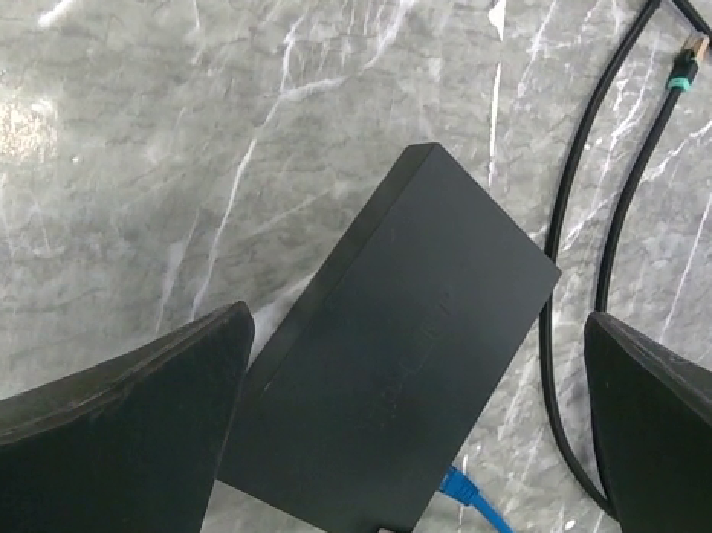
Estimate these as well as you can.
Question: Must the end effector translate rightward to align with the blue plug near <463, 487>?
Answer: yes

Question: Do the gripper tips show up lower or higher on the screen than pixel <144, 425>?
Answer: The gripper tips are higher in the frame.

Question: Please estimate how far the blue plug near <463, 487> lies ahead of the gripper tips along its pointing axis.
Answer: About 1.6 cm, forward only.

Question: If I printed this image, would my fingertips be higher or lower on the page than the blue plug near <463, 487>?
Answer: In the image, the fingertips appear higher than the blue plug near <463, 487>.

